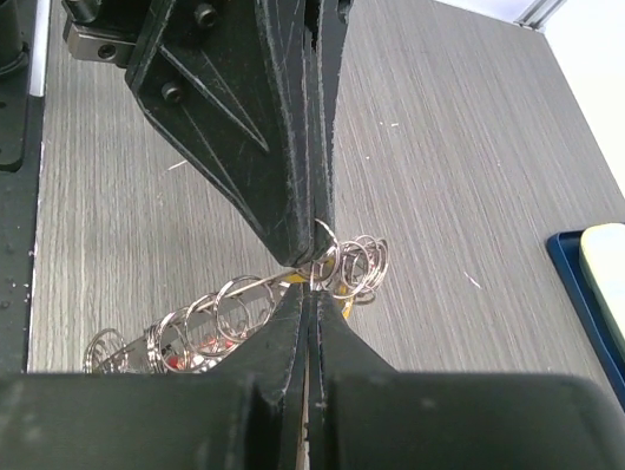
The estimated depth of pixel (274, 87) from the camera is 13.3 centimeters.
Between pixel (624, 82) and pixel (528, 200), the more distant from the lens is pixel (624, 82).
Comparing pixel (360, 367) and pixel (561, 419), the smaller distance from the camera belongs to pixel (561, 419).
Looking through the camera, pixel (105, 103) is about 37.6 centimeters away.
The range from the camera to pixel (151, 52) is 14.7 centimeters.
